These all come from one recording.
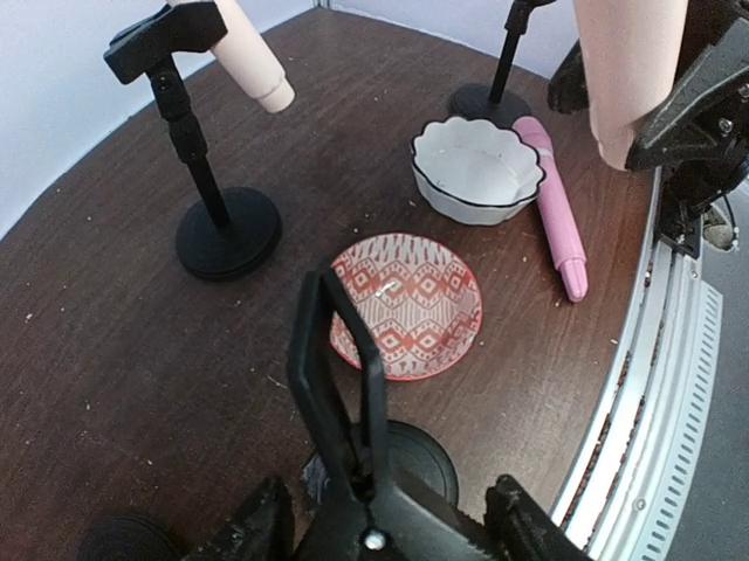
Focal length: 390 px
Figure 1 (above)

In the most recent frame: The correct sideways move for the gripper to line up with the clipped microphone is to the left.
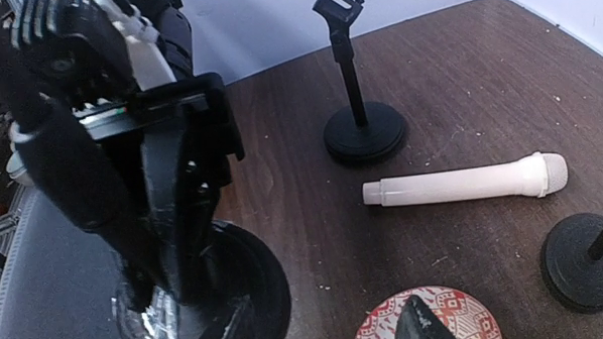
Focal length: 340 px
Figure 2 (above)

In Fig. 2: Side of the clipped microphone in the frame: right.
